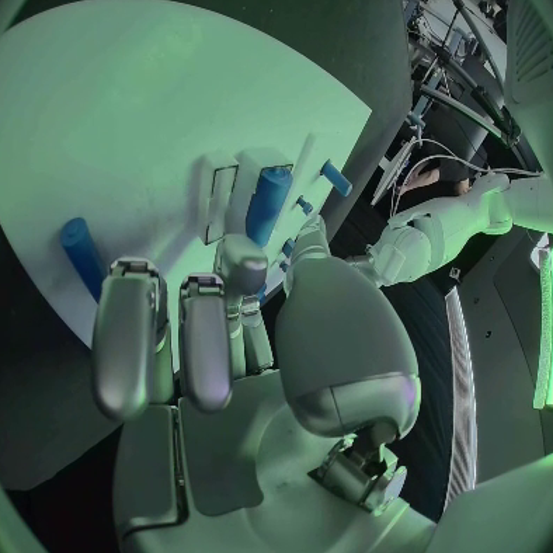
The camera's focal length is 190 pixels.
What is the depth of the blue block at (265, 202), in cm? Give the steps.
Physical size ~ 2.5 cm
Edges: (252, 198), (281, 208)
Size in the image = sqrt((281 - 252)**2 + (208 - 198)**2) = 31 px
Distance from the camera = focal length * physical size / size in the image = 190 * 2.5 / 31 = 15.3 cm
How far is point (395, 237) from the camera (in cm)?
32.2
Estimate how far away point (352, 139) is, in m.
0.26
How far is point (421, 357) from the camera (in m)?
1.23
